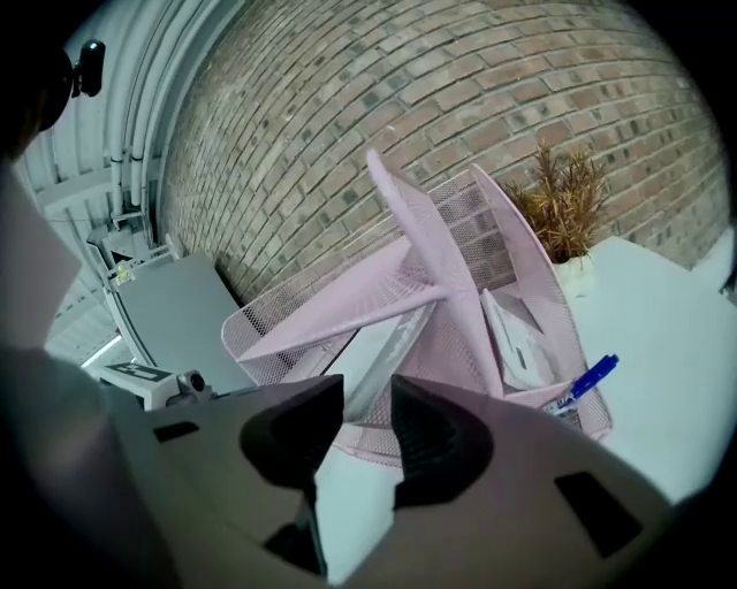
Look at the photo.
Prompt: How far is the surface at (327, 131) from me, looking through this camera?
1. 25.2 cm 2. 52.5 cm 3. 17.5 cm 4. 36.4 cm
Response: 4. 36.4 cm

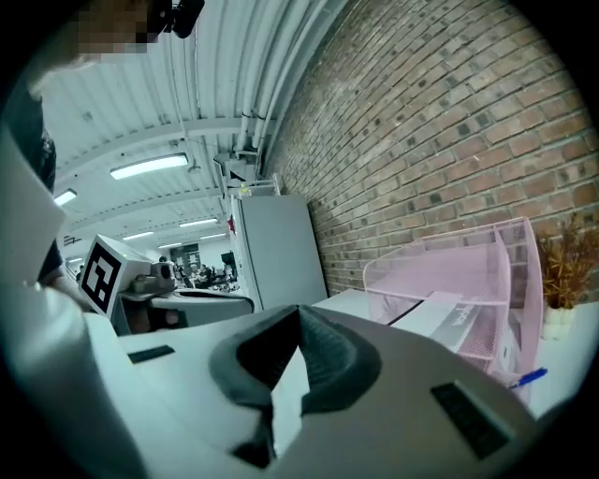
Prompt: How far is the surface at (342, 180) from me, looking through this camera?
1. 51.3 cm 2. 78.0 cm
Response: 2. 78.0 cm

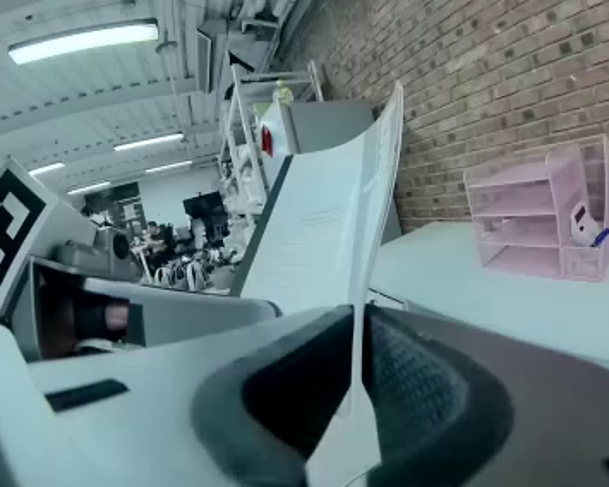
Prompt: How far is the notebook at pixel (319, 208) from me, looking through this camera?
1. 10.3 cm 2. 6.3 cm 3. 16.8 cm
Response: 3. 16.8 cm

